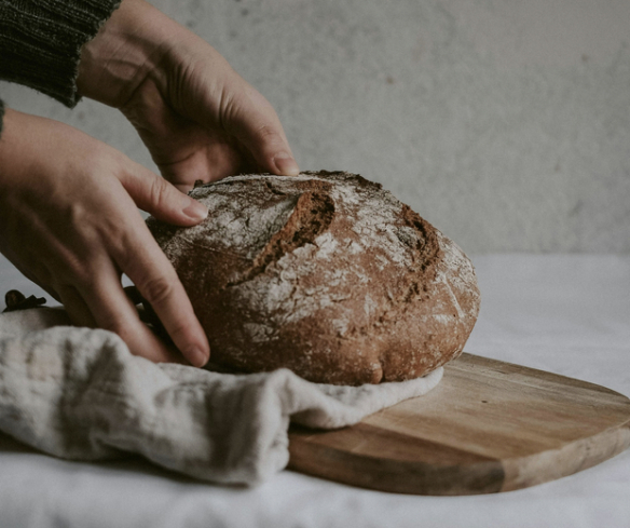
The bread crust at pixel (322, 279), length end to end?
7.7 inches
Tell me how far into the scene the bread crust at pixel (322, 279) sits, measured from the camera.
22.5 inches
